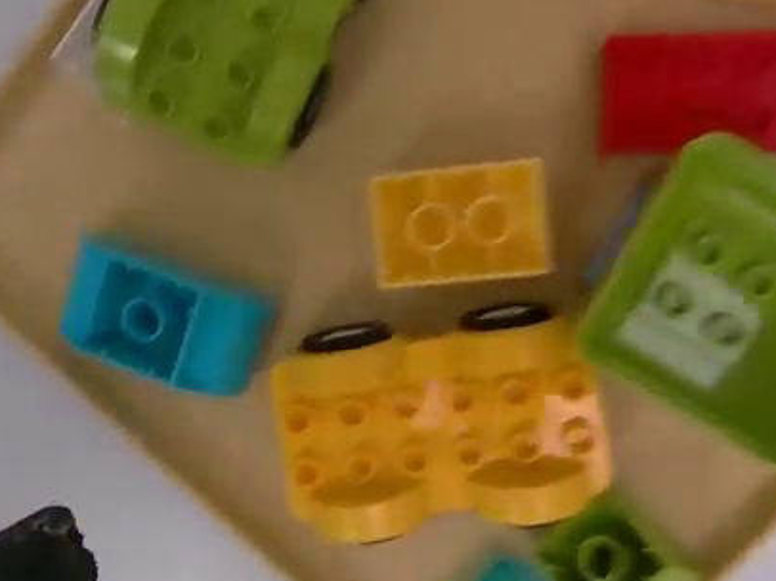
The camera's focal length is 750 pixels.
From the current fingertip position, the shallow tan tray at (x=467, y=62) is reached by moving 8 millimetres right, 32 millimetres up and 165 millimetres forward.
Seen from the wrist camera, the small green hollow block at (x=752, y=293) is offset from the fingertips by 87 millimetres right.
Measured at the fingertips, my distance to the blue block at (x=186, y=331) is 151 millimetres.
Along where the gripper points, the separation between its tips and the small green hollow block at (x=752, y=293) is 115 millimetres.
